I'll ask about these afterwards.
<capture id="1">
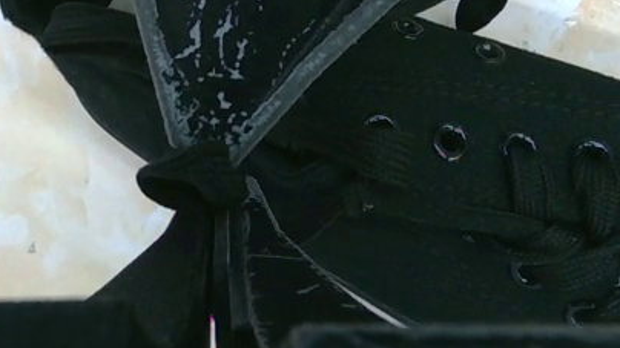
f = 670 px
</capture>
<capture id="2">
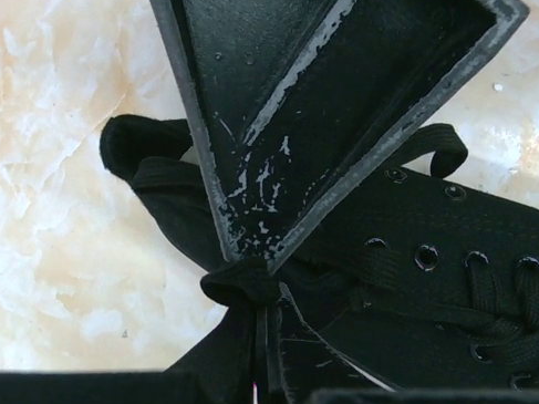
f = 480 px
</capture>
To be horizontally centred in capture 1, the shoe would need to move left.
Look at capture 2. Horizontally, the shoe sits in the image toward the right.
